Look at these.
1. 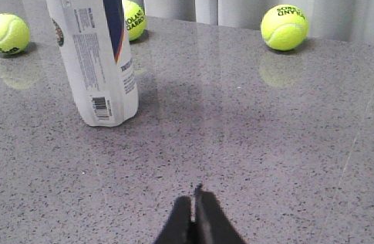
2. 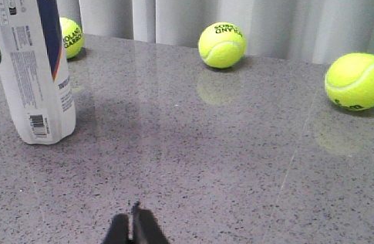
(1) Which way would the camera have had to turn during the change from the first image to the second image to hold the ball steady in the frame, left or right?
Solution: left
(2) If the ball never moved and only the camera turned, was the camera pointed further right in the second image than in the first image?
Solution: yes
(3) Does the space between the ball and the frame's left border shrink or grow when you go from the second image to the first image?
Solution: grow
